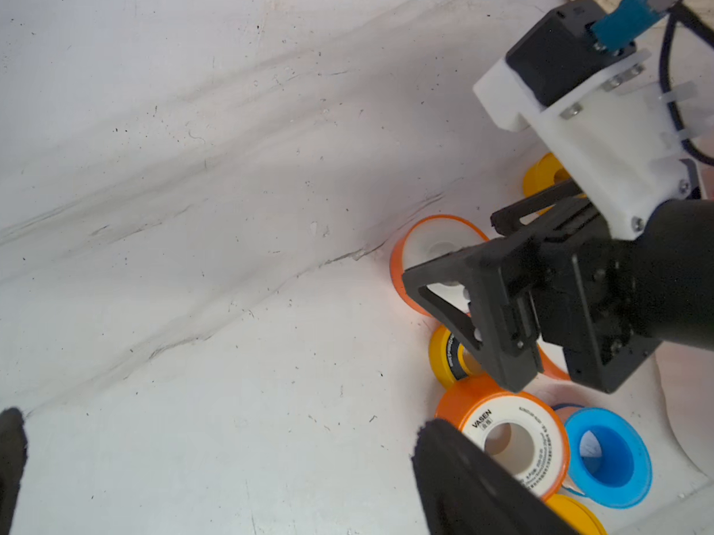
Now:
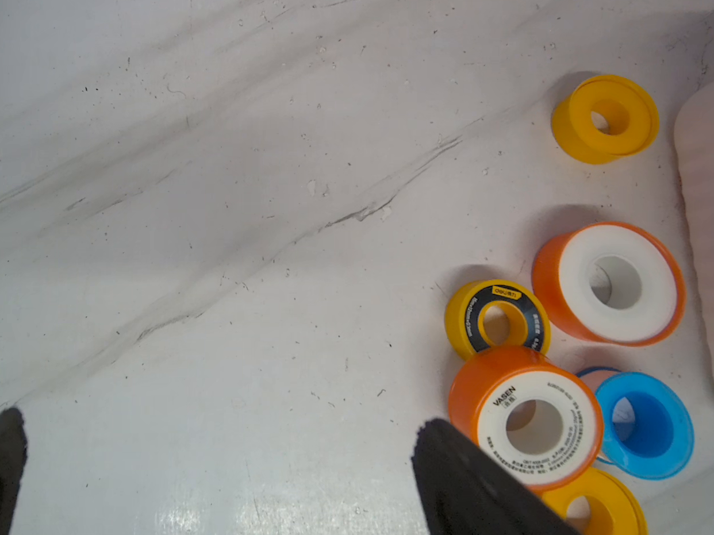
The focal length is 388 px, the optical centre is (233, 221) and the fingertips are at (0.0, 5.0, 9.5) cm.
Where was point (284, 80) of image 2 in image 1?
[292, 133]
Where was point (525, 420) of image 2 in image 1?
[502, 446]
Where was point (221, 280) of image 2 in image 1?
[229, 306]
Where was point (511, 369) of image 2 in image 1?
[488, 394]
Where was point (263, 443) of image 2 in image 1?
[262, 462]
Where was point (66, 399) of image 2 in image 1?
[79, 411]
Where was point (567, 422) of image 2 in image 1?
[537, 444]
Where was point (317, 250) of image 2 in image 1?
[317, 284]
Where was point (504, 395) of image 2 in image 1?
[481, 417]
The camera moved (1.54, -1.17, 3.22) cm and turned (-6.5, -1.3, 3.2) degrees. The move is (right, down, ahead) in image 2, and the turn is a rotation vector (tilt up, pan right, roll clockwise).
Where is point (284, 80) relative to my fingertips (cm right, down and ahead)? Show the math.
In image 1: (292, 133)
Lens distortion: small
Corrected for the turn = (292, 133) rotated by (6.5, 1.3, -3.2) degrees = (297, 81)
Shift in x = 297 - 284 = 13 px
Pixels from centre = 297 - 233 = 64 px
Depth = (focal length × move right - pixels from centre × move ahead) / shift = (388 × 1.54 - 64 × 3.22) / 13 = (597.52 - 206.08) / 13 = 391.44 / 13 = 30.1 cm
Right of the camera ≈ 3.9 cm
Down from the camera ≈ -10.3 cm
From the fingertips = (right, down, depth) - fingertips = (3.9, -10.3, 30.1) - (0.0, 5.0, 9.5) = (3.9, -15.3, 20.6) cm
If I closed now, would that point be between the fingertips? no
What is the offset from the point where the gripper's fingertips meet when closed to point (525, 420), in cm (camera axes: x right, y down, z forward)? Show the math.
In image 1: (502, 446)
Lens distortion: small
Corrected for the turn = (502, 446) rotated by (6.5, 1.3, -3.2) degrees = (511, 379)
Shift in y = 379 - 420 = -41 px
Pixels from centre = 379 - 221 = 158 px
Depth = (focal length × move down - pixels from centre × move ahead) / shift = (388 × (-1.17) - 158 × 3.22) / (-41) = (-453.96 - 508.76) / (-41) = -962.72 / (-41) = 23.5 cm
Right of the camera ≈ 17.8 cm
Down from the camera ≈ 11.3 cm
From the fingertips = (right, down, depth) - fingertips = (17.8, 11.3, 23.5) - (0.0, 5.0, 9.5) = (17.8, 6.3, 14.0) cm
If I closed now, would that point be between the fingertips? no
